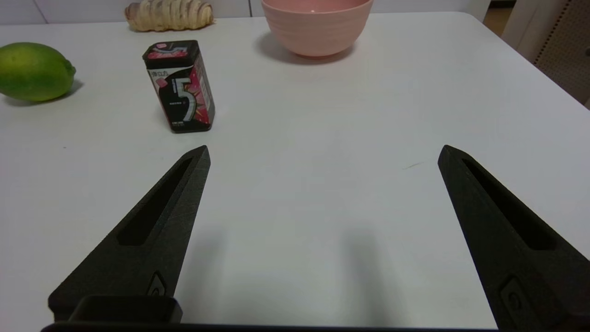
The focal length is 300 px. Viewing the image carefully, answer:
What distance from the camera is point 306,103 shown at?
0.343 metres

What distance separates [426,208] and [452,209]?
2.0cm

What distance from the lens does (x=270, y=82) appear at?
0.382 metres

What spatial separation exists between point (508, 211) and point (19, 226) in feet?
1.034

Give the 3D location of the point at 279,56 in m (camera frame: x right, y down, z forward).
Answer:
(-0.026, -0.163, 0.436)

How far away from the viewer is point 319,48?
1.272 ft

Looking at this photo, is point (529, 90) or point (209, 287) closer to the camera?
point (209, 287)

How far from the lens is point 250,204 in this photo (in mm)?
239

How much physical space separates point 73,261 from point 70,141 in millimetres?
159

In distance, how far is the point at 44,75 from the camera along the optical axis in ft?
1.104

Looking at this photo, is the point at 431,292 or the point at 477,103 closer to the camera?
the point at 431,292

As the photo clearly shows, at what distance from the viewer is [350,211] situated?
0.230 meters

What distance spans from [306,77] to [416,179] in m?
0.205

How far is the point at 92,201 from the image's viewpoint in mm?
247

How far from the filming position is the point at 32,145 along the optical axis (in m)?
0.305

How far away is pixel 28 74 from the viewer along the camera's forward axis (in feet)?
1.078

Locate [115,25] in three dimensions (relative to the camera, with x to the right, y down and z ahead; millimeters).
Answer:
(-346, -272, 565)

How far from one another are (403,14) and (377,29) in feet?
0.299

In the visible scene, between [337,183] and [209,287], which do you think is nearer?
[209,287]

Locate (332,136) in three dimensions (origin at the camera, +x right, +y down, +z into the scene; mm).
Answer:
(34, -31, 297)

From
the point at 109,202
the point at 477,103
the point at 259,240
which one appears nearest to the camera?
the point at 259,240

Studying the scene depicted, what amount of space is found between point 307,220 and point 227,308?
3.19 inches

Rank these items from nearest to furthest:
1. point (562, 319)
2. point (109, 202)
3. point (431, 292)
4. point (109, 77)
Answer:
1. point (562, 319)
2. point (431, 292)
3. point (109, 202)
4. point (109, 77)
